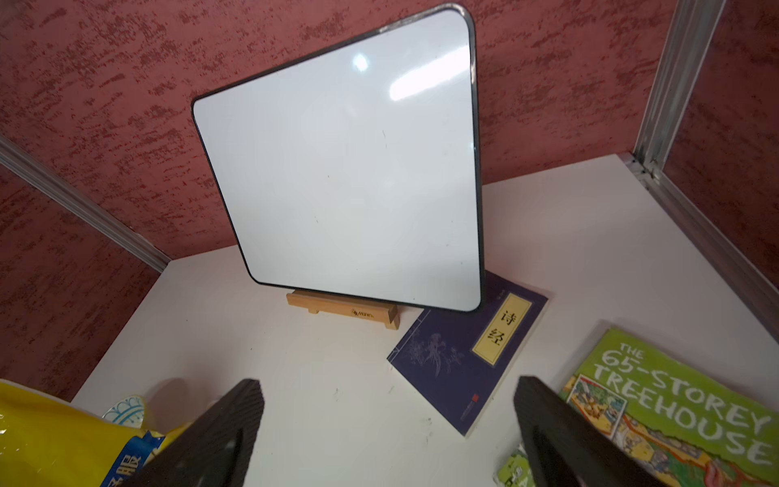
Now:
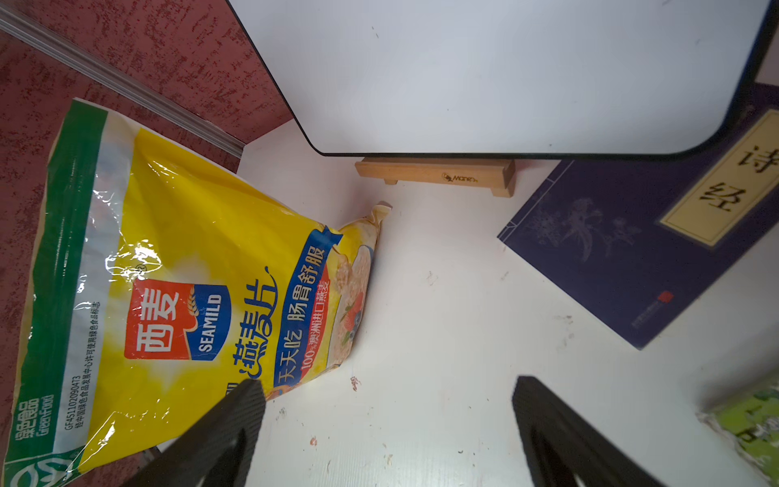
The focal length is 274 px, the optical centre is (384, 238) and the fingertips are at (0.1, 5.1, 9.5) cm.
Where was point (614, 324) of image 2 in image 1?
[451, 419]
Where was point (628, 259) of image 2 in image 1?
[458, 374]
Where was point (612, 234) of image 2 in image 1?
[450, 357]
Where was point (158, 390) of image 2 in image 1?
out of view
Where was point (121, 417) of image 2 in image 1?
out of view
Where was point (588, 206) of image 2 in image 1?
[439, 339]
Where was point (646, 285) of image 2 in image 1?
[466, 391]
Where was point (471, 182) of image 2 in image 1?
[370, 317]
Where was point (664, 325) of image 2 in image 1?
[475, 417]
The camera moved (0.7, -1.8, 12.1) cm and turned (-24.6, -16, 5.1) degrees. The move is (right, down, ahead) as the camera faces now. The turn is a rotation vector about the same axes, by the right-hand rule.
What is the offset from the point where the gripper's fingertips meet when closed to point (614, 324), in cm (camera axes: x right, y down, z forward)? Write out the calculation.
Match in image 1: (451, 419)
Lens distortion: small
Corrected for the turn = (451, 419) rotated by (24.6, 16, -5.1) degrees = (533, 282)
Disparity in x = 533 - 614 = -81 px
Pixels from centre = 533 - 384 = 149 px
Depth = (focal length × move right - pixels from centre × move ahead) / disparity = (274 × 0.7 - 149 × 12.1) / (-81) = (191.8 - 1802.9) / (-81) = -1611.1 / (-81) = 19.9 cm
Right of the camera ≈ 16.7 cm
Down from the camera ≈ 5.9 cm
Offset = (right, down, depth) - fingertips = (16.7, 5.9, 19.9) - (0.1, 5.1, 9.5) = (16.6, 0.8, 10.4) cm
Would closing now pinch that exact spot? no
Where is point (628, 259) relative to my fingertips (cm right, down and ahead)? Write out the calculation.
Match in image 1: (458, 374)
Lens distortion: small
Corrected for the turn = (458, 374) rotated by (24.6, 16, -5.1) degrees = (544, 244)
Disparity in x = 544 - 628 = -84 px
Pixels from centre = 544 - 384 = 160 px
Depth = (focal length × move right - pixels from centre × move ahead) / disparity = (274 × 0.7 - 160 × 12.1) / (-84) = (191.8 - 1936) / (-84) = -1744.2 / (-84) = 20.8 cm
Right of the camera = (x - centre x) × depth / focal length = (628 - 384) × 20.8 / 274 = 18.5 cm
Down from the camera = (y - centre y) × depth / focal length = (259 - 238) × 20.8 / 274 = 1.6 cm
Offset = (right, down, depth) - fingertips = (18.5, 1.6, 20.8) - (0.1, 5.1, 9.5) = (18.4, -3.5, 11.3) cm
Would closing now pinch that exact spot? no
